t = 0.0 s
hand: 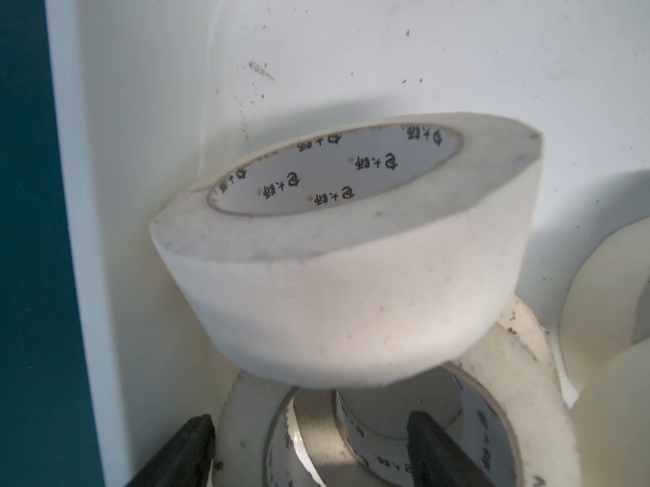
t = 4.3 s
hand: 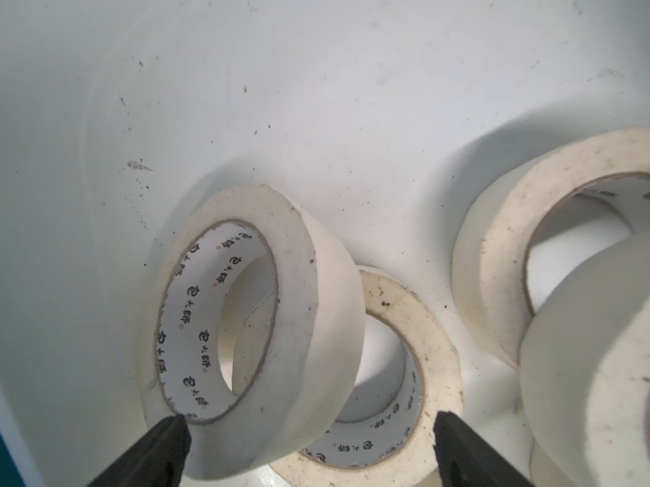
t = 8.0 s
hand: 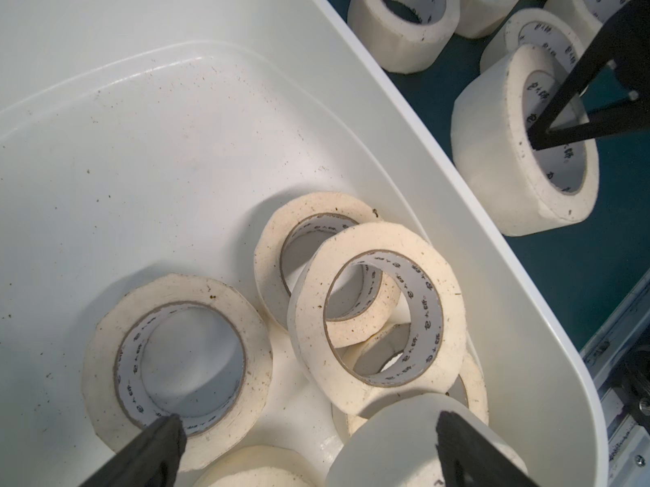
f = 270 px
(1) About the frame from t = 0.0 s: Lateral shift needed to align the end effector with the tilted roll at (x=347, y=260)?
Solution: 6 mm right, roughly.
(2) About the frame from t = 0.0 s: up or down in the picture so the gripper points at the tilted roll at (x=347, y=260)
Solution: It has to go up to point at the tilted roll at (x=347, y=260).
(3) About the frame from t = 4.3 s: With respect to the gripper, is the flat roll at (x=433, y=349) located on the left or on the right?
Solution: From what I can see, right.
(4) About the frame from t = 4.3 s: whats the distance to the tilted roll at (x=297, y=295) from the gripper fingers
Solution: My estimate: 38 mm.
